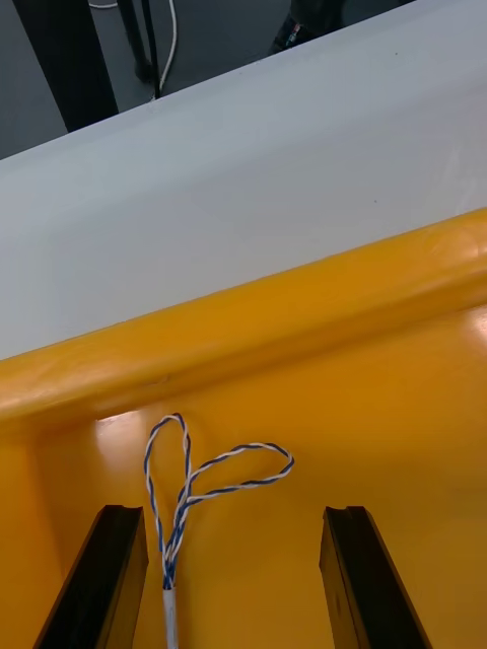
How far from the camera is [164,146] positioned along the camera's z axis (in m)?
0.176

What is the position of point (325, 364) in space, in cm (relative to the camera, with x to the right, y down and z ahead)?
(3.5, 1.6, 15.5)

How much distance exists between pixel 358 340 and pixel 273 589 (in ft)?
0.321

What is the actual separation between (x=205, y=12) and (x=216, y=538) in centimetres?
118.6

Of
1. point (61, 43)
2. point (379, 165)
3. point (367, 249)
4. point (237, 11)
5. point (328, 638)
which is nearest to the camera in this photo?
point (367, 249)

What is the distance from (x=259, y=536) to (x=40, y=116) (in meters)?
1.176

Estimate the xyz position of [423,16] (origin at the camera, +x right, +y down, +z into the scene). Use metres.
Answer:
(0.080, -0.131, 0.169)

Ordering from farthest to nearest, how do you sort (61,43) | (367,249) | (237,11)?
(237,11)
(61,43)
(367,249)

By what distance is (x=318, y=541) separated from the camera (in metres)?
0.147

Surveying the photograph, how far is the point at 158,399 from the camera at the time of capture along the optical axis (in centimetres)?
16.0

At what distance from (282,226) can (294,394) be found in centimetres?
6.8

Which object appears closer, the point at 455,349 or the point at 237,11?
the point at 455,349

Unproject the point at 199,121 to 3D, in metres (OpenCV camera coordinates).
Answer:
(-0.016, -0.090, 0.176)

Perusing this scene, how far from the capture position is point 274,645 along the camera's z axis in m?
0.144

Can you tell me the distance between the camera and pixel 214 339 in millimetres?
94

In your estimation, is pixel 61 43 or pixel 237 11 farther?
pixel 237 11

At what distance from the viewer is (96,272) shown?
173 mm

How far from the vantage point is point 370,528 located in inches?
3.83

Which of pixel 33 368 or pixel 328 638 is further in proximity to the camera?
pixel 328 638

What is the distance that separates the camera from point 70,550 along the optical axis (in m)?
0.159

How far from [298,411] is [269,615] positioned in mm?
75

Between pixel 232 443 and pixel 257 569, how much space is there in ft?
0.154

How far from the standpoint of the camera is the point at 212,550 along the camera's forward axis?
15.2 cm
